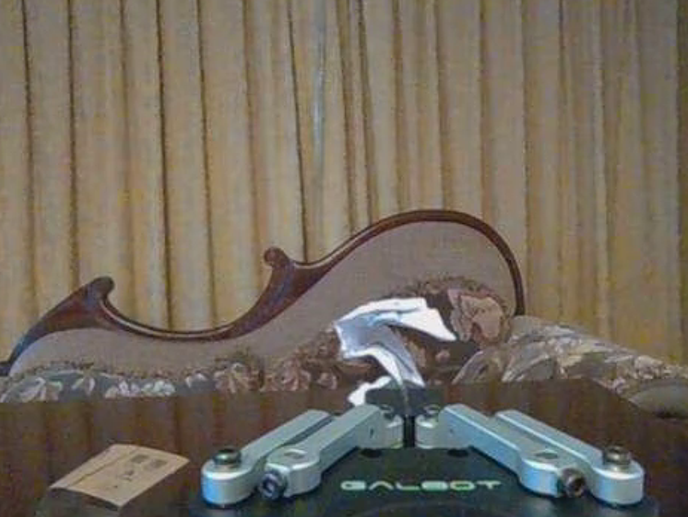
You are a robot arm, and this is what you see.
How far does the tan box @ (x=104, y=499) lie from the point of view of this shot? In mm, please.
336
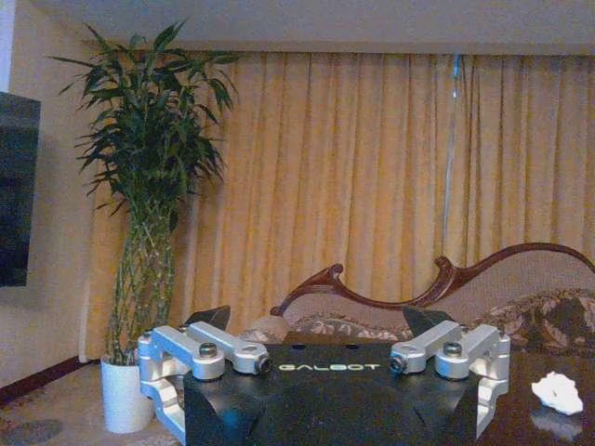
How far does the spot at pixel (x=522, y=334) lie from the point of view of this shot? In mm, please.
1602
